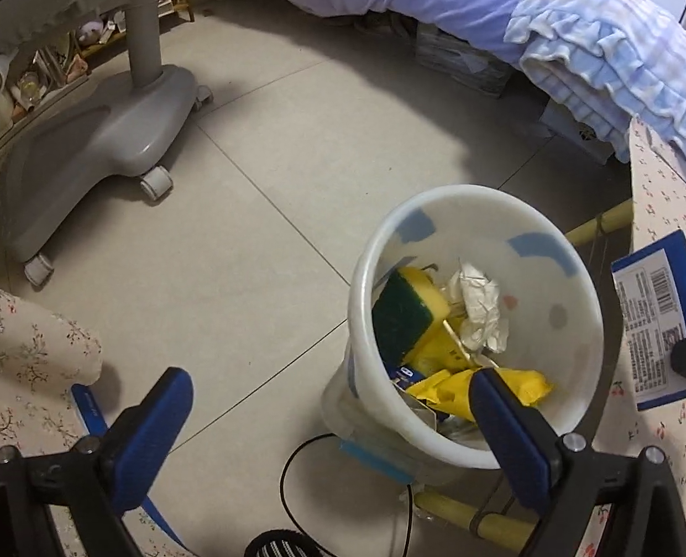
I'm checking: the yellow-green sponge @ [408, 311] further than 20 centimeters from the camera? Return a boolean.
True
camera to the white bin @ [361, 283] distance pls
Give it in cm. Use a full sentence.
The white bin @ [361, 283] has a depth from the camera of 18.3 centimeters.
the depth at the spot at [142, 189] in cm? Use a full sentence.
The estimated depth of the spot at [142, 189] from the camera is 59.5 centimeters.
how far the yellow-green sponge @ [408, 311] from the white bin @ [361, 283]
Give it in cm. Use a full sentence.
The distance of the yellow-green sponge @ [408, 311] from the white bin @ [361, 283] is about 11.7 centimeters.
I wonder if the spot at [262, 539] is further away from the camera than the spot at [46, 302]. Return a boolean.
False
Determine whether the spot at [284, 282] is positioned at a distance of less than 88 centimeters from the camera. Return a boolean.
True
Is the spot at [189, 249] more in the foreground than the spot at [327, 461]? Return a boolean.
False
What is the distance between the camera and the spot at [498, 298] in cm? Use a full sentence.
The spot at [498, 298] has a depth from the camera of 30.0 centimeters.
